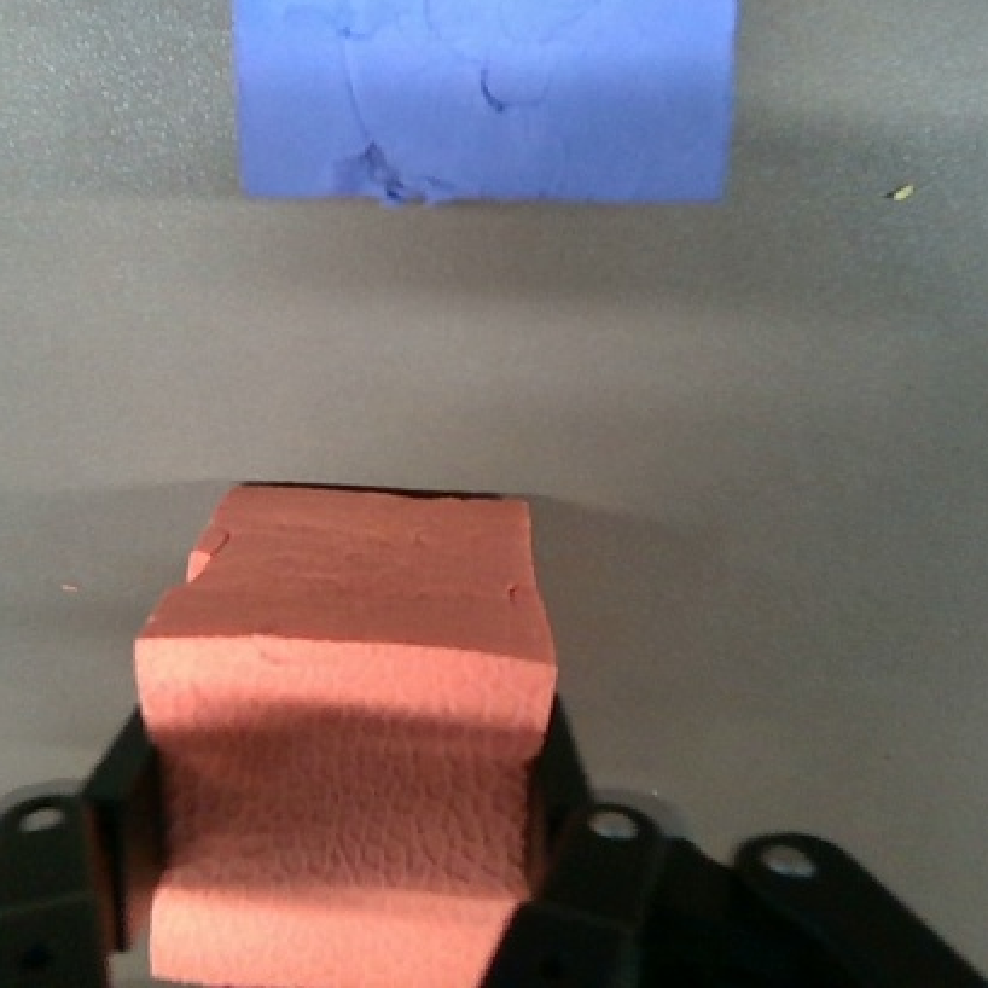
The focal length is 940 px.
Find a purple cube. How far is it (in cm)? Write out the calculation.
Position in the image: (486, 10)
Endpoints: (233, 15), (735, 15)
Span in the image = 735 - 233 = 502 px
True span ≈ 6.1 cm
Depth = focal length × true span / span in the image = 940 × 6.1 / 502 = 11.4 cm
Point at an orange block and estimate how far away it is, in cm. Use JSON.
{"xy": [349, 675], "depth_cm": 13.2}
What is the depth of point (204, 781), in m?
0.138
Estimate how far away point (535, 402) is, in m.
0.186
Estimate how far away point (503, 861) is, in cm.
13.7
